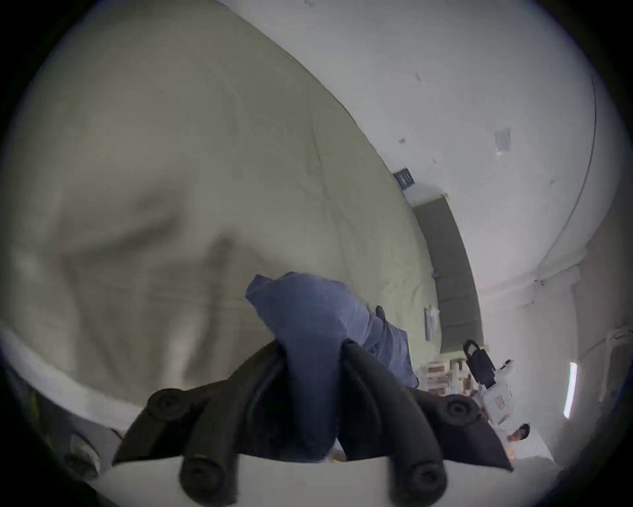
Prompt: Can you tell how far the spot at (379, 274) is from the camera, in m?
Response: 0.425 metres, roughly.

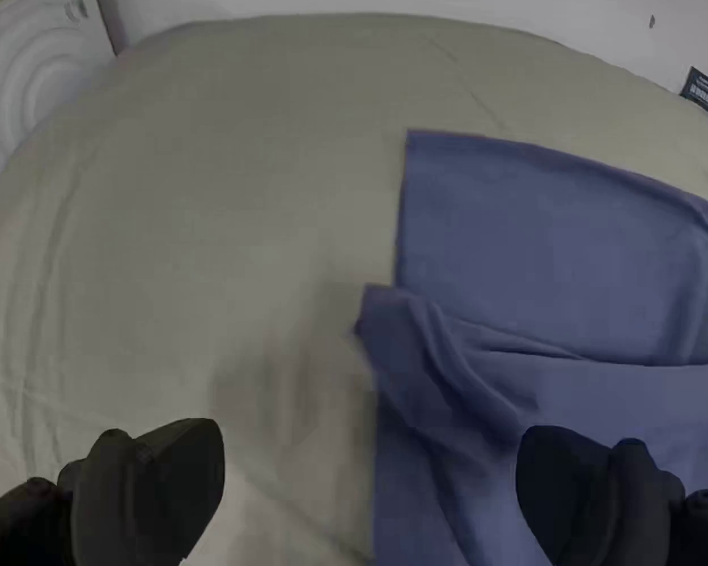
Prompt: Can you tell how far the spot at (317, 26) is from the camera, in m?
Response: 0.503 metres, roughly.

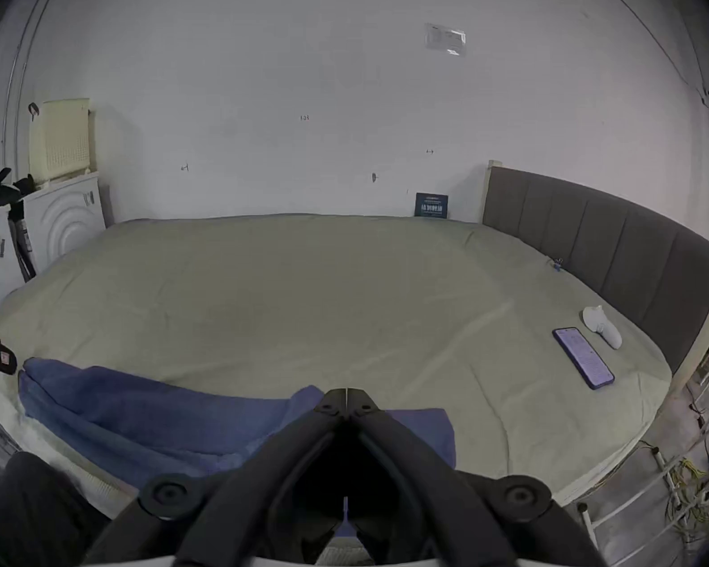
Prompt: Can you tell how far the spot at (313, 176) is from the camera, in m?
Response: 1.123 metres, roughly.

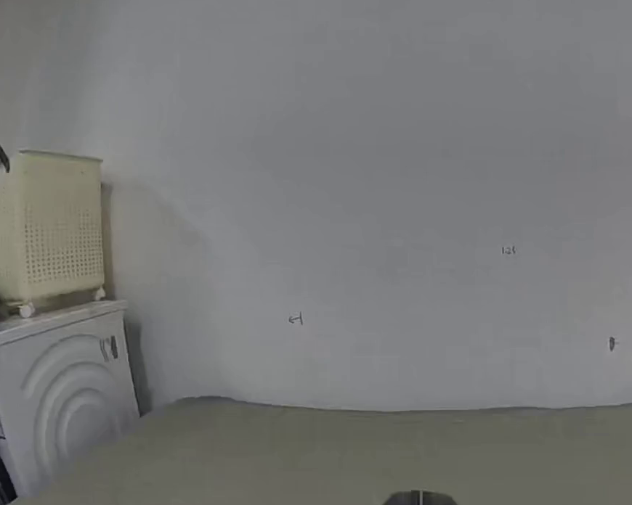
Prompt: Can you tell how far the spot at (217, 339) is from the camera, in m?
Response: 1.342 metres, roughly.

